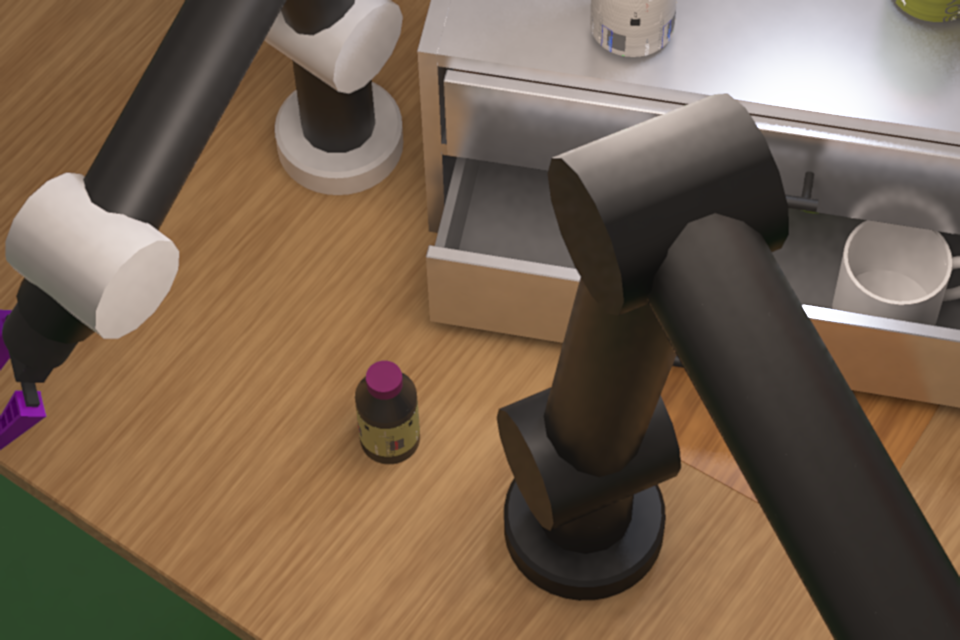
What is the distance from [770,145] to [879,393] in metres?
0.259

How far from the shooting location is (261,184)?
7.081 feet

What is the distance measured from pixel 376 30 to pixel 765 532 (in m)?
0.540

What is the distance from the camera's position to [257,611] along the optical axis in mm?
1935

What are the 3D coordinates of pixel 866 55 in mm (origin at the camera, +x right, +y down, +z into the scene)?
(313, -214, 1891)

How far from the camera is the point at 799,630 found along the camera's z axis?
191.9 centimetres

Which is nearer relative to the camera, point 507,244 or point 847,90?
point 847,90

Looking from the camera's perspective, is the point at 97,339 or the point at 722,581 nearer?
the point at 722,581

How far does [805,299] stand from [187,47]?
60.8 cm

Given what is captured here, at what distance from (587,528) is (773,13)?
0.448 metres

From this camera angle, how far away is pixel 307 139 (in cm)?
213.8

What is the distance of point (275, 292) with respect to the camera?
2.097 meters

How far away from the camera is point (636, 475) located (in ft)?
5.926

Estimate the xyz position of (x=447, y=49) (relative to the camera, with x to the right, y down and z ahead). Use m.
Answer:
(-0.026, -0.220, 1.901)

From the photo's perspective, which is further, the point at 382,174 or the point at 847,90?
the point at 382,174

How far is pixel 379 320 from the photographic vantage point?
81.89 inches

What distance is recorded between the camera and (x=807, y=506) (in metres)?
1.312

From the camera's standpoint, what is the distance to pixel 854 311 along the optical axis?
199.3cm

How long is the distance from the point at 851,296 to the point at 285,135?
541 millimetres

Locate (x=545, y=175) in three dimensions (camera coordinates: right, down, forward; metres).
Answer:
(0.060, -0.132, 2.134)

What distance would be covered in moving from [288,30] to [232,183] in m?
0.218
